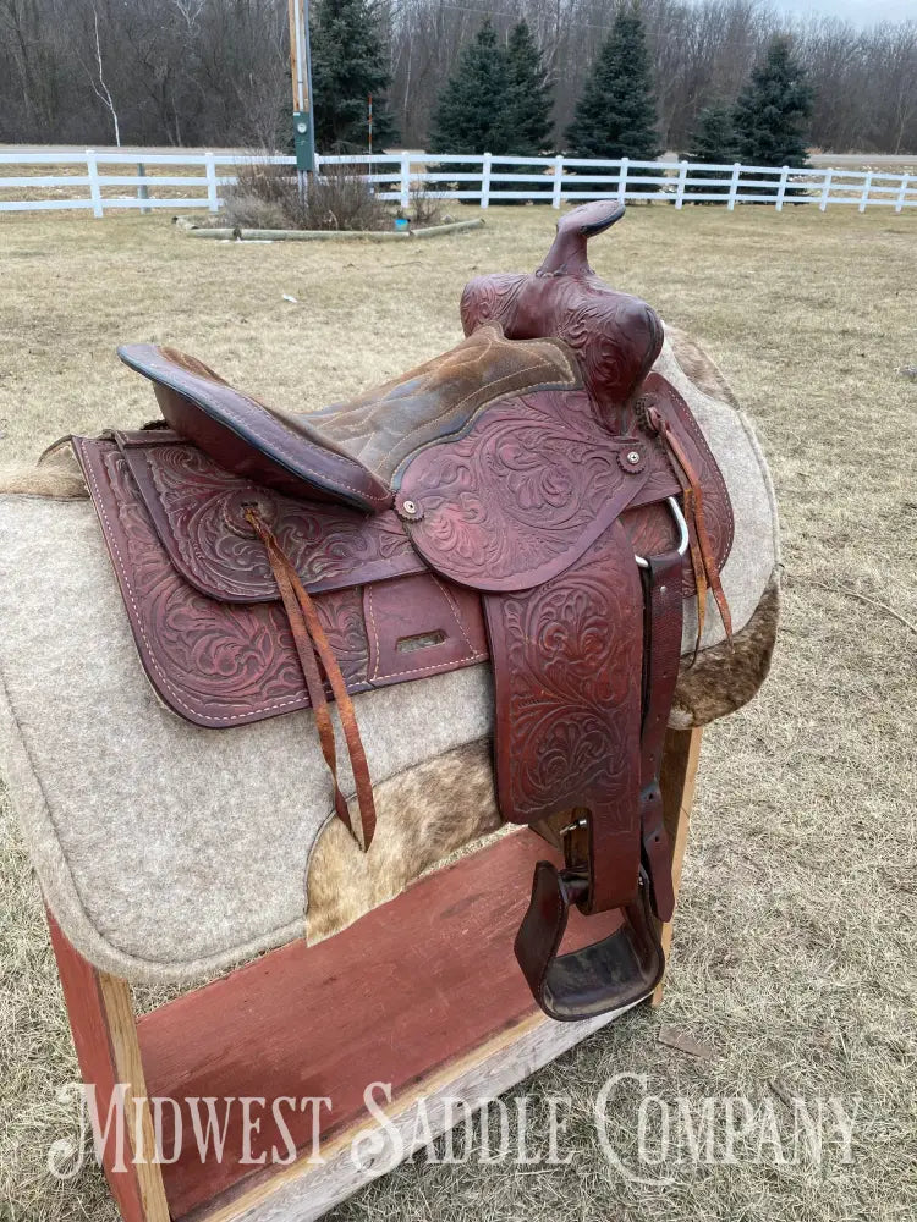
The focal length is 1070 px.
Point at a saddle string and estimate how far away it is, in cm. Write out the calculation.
Location: (314, 684)
Endpoints: (253, 508), (368, 846)
Size in the image = √((368 − 253)² + (846 − 508)²) = 357 px
True size ≈ 31.4 cm
Distance from the camera = focal length × true size / size in the image = 1070 × 31.4 / 357 = 94.1 cm
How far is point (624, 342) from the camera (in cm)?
115.8
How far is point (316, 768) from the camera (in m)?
0.956
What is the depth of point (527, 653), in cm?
105.1
